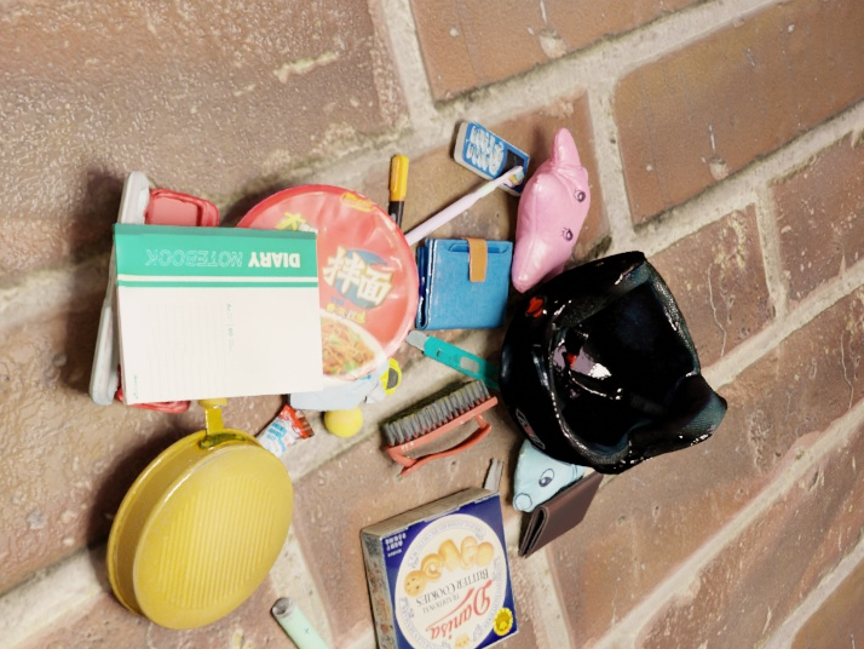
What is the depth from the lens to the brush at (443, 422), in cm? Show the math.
Opposite edges: (385, 453), (497, 397)
True size across the view ≈ 14.0 cm
Size in pixels = √((497 - 385)² + (453 - 397)²) = 125 px
Focal length ≈ 1110 px
Depth = focal length · true size / size in pixels = 1110 · 14.0 / 125 = 124.3 cm
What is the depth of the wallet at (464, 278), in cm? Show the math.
Opposite edges: (419, 284), (509, 284)
True size across the view ≈ 10.3 cm
Size in pixels = 509 - 419 = 90 px
Depth = focal length · true size / size in pixels = 1110 · 10.3 / 90 = 127.0 cm
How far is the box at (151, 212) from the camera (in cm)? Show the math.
Opposite edges: (174, 190), (138, 408)
True size across the view ≈ 19.6 cm
Size in pixels = √((174 - 138)² + (408 - 190)²) = 221 px
Depth = focal length · true size / size in pixels = 1110 · 19.6 / 221 = 98.4 cm
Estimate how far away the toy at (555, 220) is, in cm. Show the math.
Opposite edges: (574, 140), (514, 289)
True size across the view ≈ 18.9 cm
Size in pixels = √((574 - 514)² + (289 - 140)²) = 161 px
Depth = focal length · true size / size in pixels = 1110 · 18.9 / 161 = 130.3 cm
